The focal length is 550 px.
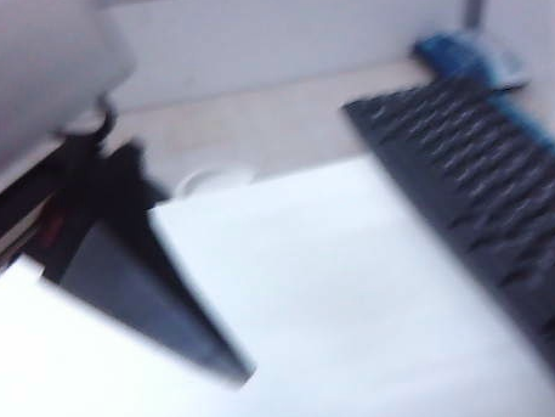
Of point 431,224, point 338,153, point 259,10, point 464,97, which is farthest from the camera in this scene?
point 259,10

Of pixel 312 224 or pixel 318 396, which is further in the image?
pixel 312 224

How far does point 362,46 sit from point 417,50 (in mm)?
74

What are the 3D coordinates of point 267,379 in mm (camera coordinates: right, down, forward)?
(-6, 102, 327)

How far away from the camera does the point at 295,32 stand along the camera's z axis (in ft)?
2.182

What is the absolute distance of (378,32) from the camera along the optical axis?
69.3cm

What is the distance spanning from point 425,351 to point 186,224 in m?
0.210

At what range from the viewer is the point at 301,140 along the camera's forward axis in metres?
0.603

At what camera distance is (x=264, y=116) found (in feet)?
2.120

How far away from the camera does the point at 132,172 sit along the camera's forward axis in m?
0.178

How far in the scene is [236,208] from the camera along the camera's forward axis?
1.479 ft

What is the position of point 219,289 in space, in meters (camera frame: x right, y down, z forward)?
(-0.041, 0.057, 0.386)

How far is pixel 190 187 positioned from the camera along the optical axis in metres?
0.554

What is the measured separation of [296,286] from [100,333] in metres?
0.133

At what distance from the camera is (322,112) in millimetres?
644

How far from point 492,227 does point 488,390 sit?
114 millimetres

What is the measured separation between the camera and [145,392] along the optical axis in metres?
0.331

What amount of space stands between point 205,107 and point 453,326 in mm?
430

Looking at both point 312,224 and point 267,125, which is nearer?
point 312,224

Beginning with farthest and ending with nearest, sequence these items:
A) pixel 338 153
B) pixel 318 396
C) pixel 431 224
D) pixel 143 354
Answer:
pixel 338 153
pixel 431 224
pixel 143 354
pixel 318 396

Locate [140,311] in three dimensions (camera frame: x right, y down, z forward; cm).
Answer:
(-4.5, 3.4, 18.2)

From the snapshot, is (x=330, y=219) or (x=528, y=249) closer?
(x=528, y=249)

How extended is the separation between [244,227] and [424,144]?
0.164 m
